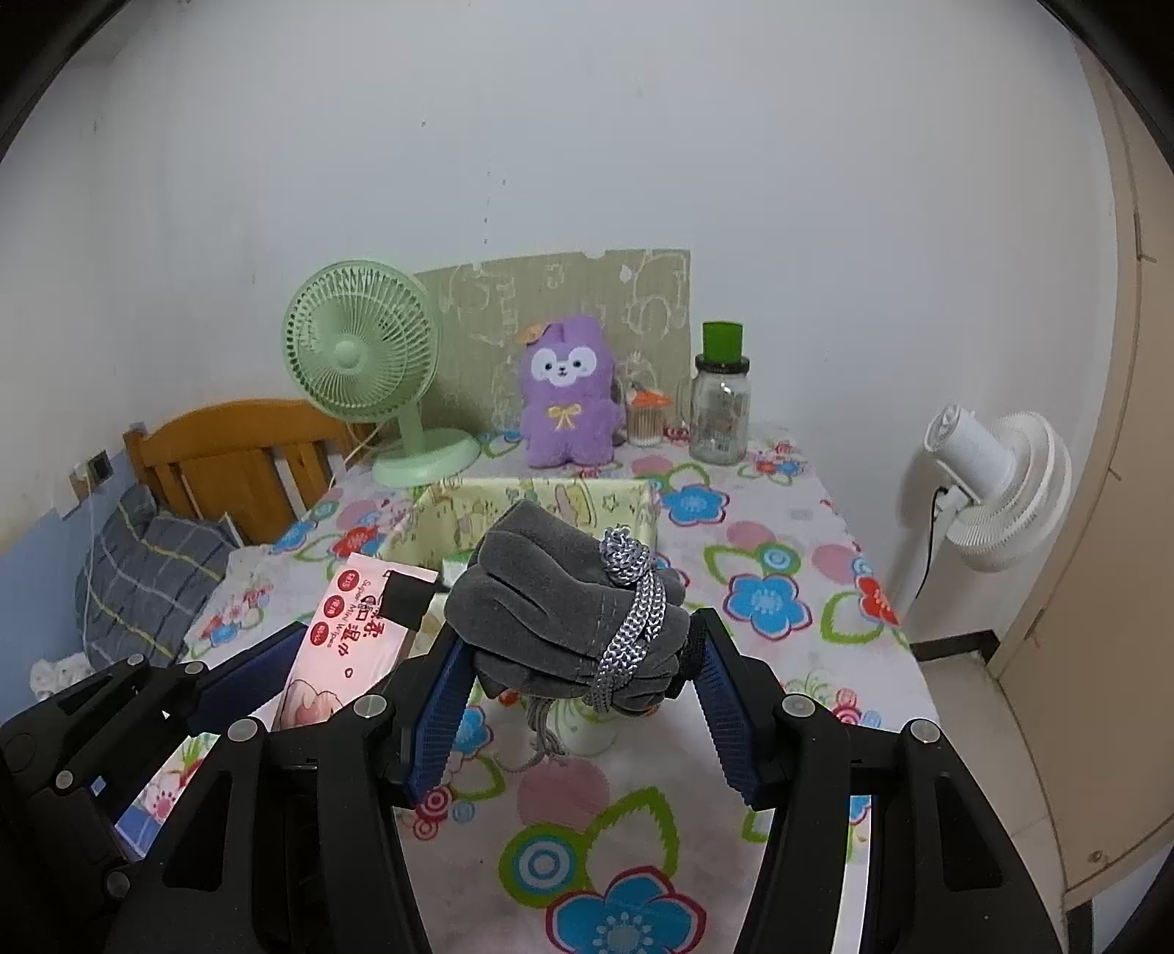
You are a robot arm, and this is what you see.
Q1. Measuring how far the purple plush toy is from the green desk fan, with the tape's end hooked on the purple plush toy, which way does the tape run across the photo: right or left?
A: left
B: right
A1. A: left

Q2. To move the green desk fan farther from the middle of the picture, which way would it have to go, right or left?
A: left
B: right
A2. A: left

